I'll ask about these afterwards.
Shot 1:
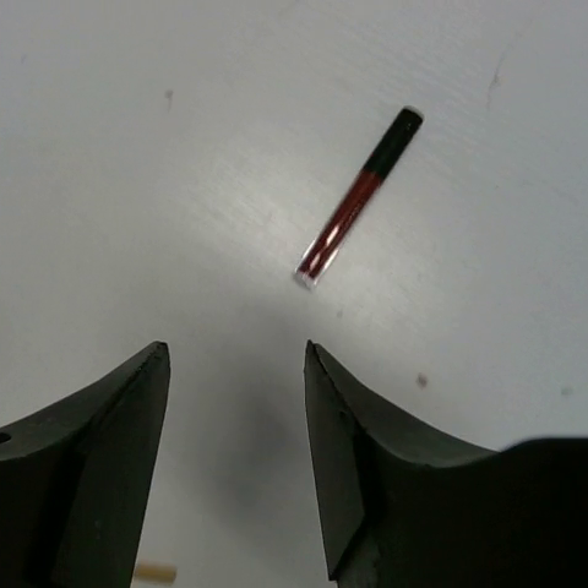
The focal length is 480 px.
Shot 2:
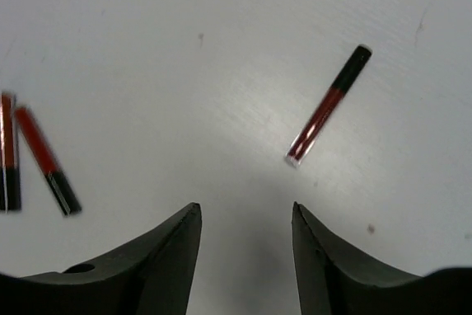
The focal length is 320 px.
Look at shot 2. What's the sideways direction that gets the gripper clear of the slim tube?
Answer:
left
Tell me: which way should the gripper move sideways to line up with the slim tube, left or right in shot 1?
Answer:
right
